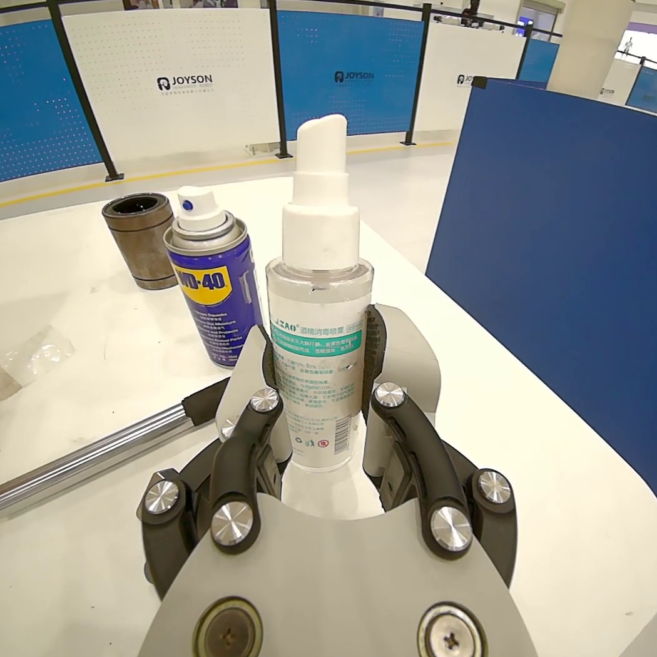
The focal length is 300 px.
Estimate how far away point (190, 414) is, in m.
0.171
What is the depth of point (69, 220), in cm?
36.0
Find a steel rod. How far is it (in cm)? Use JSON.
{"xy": [94, 457], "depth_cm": 15.6}
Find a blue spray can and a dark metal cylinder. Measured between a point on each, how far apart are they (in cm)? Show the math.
Blue spray can: at (210, 281), depth: about 16.3 cm
Dark metal cylinder: at (139, 240), depth: about 24.1 cm
Gap across the image: about 10.7 cm
Depth gap = 24.1 - 16.3 = 7.8 cm
Total distance = sqrt(gap across the image^2 + depth gap^2) = sqrt(10.7^2 + 7.8^2) = 13.2 cm
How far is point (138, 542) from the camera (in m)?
0.138
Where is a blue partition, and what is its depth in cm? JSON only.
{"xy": [595, 281], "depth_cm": 42.9}
